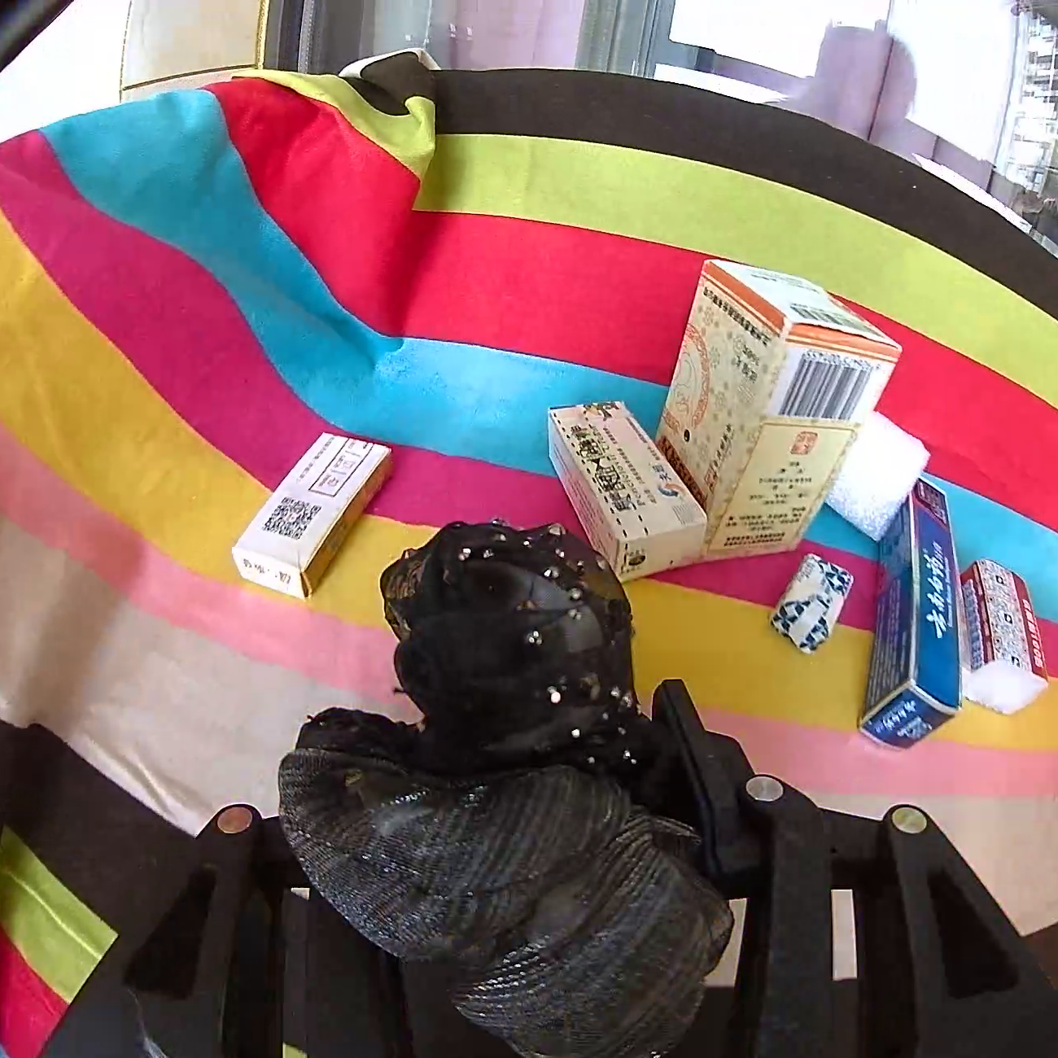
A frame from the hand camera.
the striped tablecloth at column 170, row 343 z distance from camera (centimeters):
14.5
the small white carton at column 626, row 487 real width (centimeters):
4.0
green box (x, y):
no green box in this image
